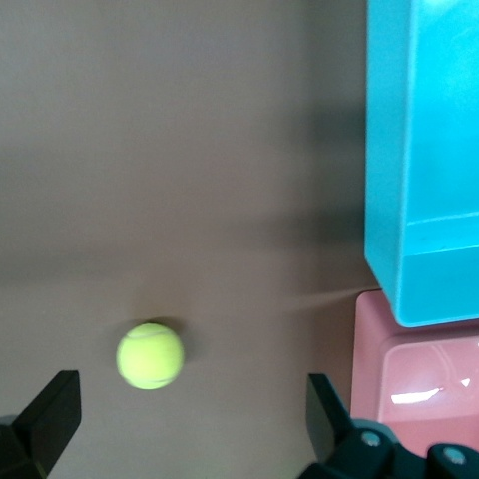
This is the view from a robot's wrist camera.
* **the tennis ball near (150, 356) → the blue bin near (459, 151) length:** 36.5 centimetres
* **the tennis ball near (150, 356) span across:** 7.2 centimetres
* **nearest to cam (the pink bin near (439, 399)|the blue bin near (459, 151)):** The blue bin
